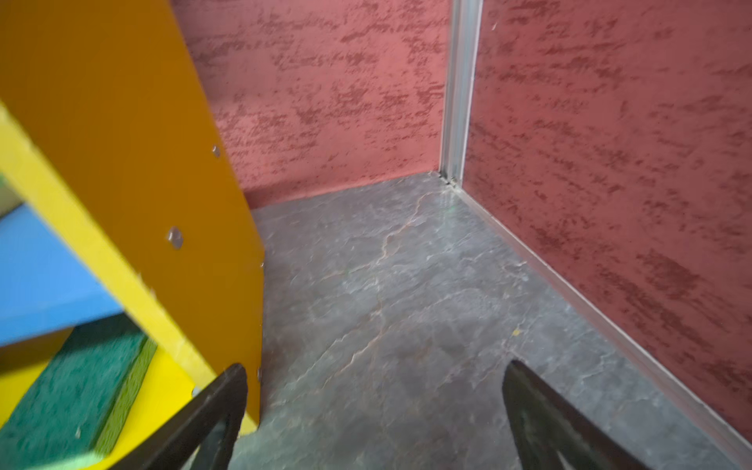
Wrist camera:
Q1. Should the hand be moved left or right to match up with the green sponge seen at (x=61, y=429)?
A1. left

Q2. Give the vertical distance between the gripper's pointing direction and the green sponge seen at (x=61, y=429) in the hand-mounted camera view. Roughly is fine.
A2. 98 millimetres down

Q3. Report the distance the green sponge seen at (x=61, y=429) lies ahead of the fingertips along the gripper's heading. Roughly is fine.
A3. 38 millimetres

